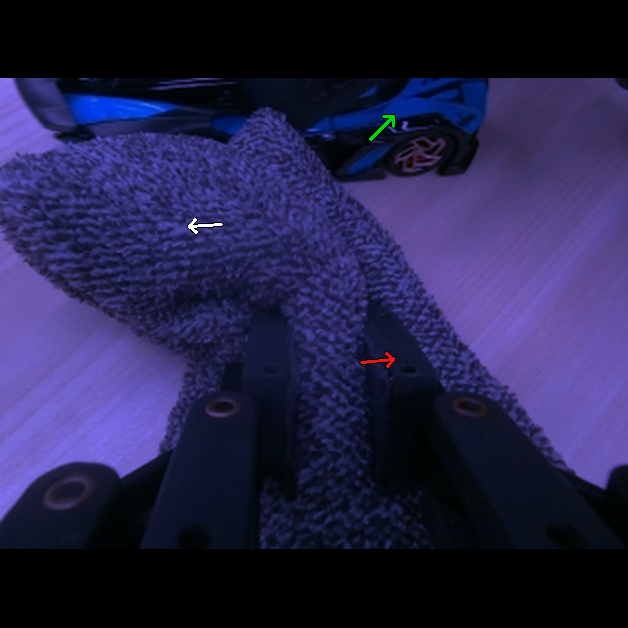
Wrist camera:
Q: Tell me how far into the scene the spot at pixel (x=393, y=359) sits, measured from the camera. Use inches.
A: 3.0 in
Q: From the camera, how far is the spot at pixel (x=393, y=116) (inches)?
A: 5.4 in
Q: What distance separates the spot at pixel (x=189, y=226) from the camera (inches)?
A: 2.9 in
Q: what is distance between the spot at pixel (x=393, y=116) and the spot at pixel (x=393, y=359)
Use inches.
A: 3.7 in
